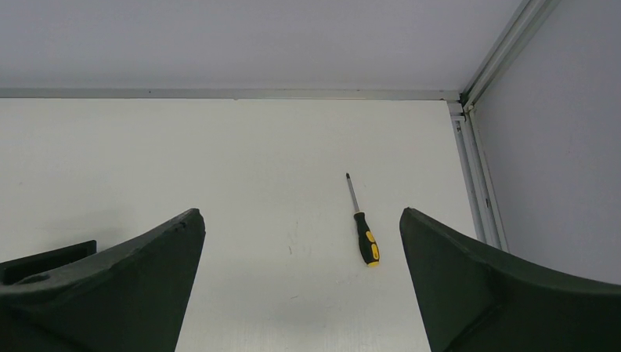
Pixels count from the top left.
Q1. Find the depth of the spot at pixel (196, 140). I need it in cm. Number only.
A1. 59.2

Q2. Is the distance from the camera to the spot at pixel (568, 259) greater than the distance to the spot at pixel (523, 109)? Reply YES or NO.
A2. NO

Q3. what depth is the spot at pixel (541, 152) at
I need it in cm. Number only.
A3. 48.5

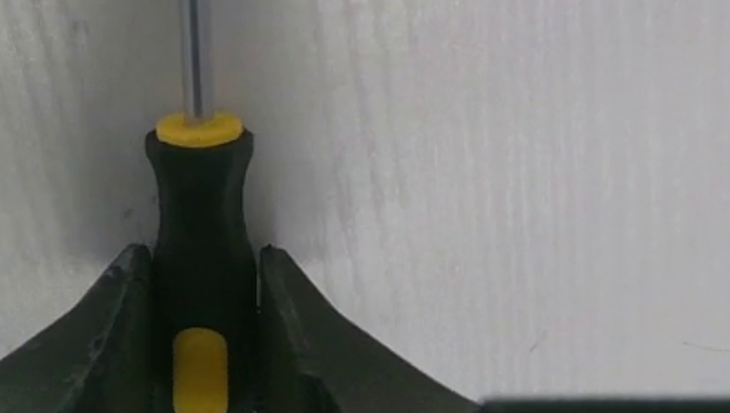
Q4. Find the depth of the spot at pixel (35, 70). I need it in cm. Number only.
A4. 12.5

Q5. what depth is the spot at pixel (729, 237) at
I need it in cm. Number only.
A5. 17.2

